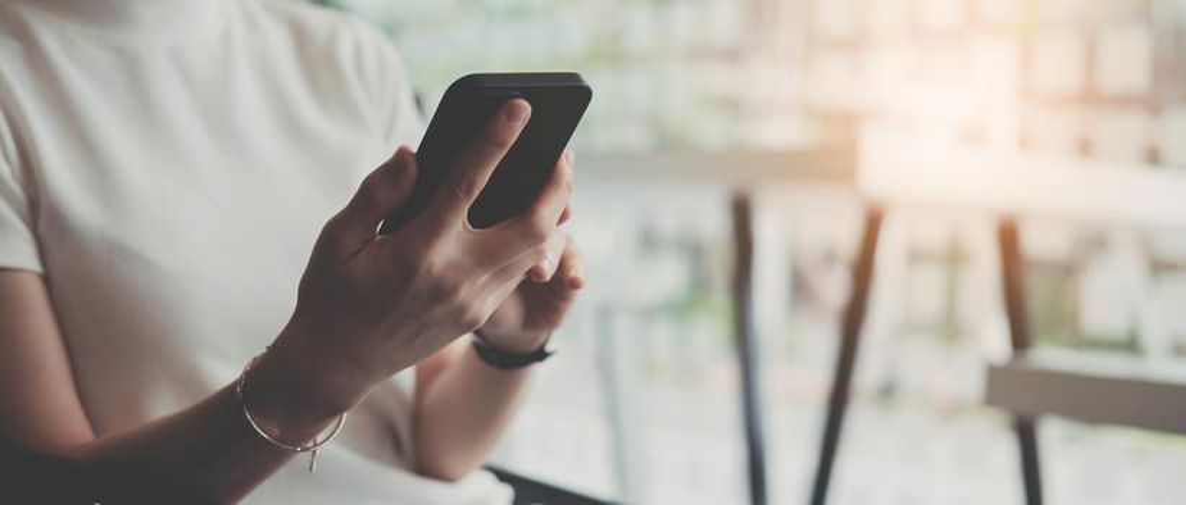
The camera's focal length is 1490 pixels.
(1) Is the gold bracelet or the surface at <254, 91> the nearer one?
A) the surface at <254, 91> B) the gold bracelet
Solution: B
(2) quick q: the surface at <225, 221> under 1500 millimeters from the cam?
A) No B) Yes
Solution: B
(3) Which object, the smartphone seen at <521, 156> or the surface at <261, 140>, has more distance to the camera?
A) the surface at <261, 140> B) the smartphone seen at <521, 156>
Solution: A
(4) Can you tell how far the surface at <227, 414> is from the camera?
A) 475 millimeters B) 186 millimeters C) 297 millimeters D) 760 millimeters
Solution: D
